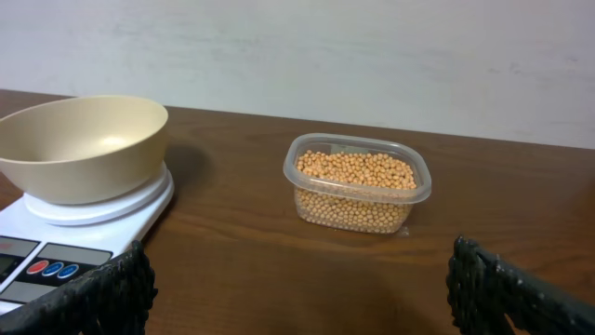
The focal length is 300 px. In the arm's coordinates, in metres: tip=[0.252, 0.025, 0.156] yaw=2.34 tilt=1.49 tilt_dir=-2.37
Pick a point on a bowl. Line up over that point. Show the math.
Bowl: at (84, 144)
Spot straight below the gripper: below the picture
Gap right in the picture: about -0.268 m
Gap up in the picture: about 0.279 m
Picture right, in the arm's axes = (cos(yaw), sin(yaw)) = (cos(2.34), sin(2.34)) = (-0.696, 0.718)
Picture up, in the arm's axes = (-sin(yaw), cos(yaw)) = (-0.718, -0.696)
Move = gap right * picture right + gap up * picture up = -0.268 * (-0.696, 0.718) + 0.279 * (-0.718, -0.696) = (-0.014, -0.387) m
Target = tip + move = (0.252, 0.025) + (-0.014, -0.387) = (0.238, -0.362) m
Distance to move = sqrt((-0.014)^2 + (-0.387)^2) = 0.387 m
Lined up before the move (within 0.02 m)? 0.387 >= 0.02, so no
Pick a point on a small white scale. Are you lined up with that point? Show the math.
Small white scale: at (60, 240)
Spot straight below the gripper: below the picture
Gap right in the picture: about -0.224 m
Gap up in the picture: about 0.151 m
Picture right, in the arm's axes = (cos(yaw), sin(yaw)) = (cos(2.34), sin(2.34)) = (-0.696, 0.718)
Picture up, in the arm's axes = (-sin(yaw), cos(yaw)) = (-0.718, -0.696)
Move = gap right * picture right + gap up * picture up = -0.224 * (-0.696, 0.718) + 0.151 * (-0.718, -0.696) = (0.047, -0.266) m
Target = tip + move = (0.252, 0.025) + (0.047, -0.266) = (0.299, -0.241) m
Distance to move = sqrt(0.047^2 + (-0.266)^2) = 0.270 m
Lined up (within 0.02 m)? 0.270 >= 0.02, so no
